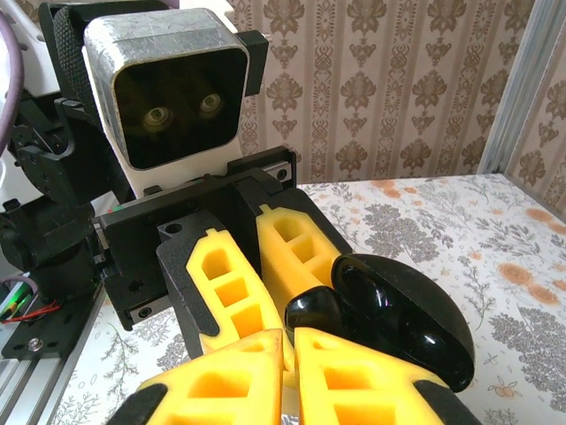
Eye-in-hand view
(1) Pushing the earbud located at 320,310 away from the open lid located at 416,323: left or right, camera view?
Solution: Left
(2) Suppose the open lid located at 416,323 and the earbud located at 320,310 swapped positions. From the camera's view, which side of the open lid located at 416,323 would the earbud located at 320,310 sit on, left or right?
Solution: Right
